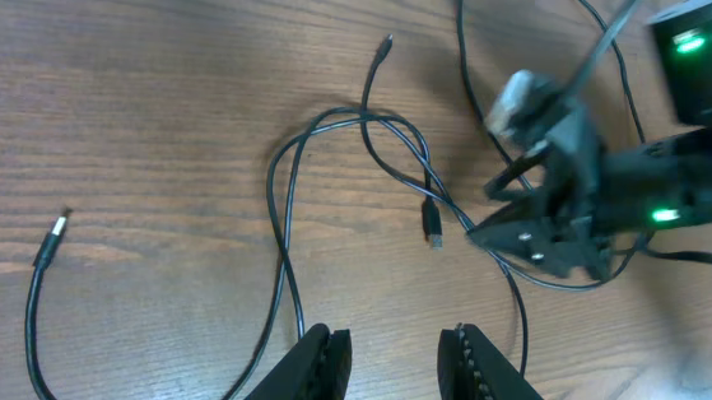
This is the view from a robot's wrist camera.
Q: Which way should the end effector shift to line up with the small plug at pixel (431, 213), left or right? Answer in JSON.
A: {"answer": "right"}
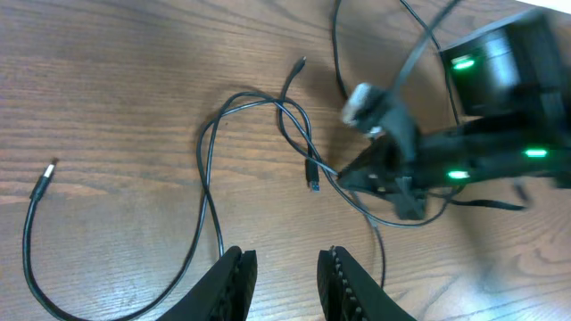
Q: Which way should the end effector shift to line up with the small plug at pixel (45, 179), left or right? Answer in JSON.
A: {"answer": "left"}
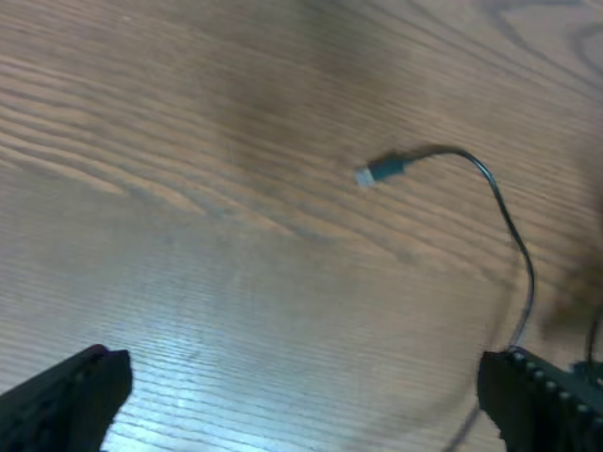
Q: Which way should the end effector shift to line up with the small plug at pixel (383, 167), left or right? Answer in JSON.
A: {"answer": "right"}
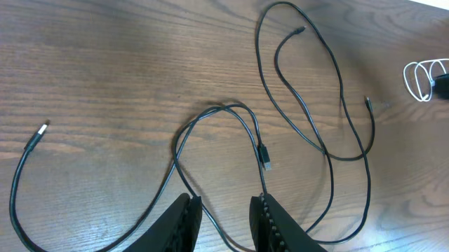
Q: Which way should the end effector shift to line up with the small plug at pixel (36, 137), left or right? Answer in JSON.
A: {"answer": "left"}
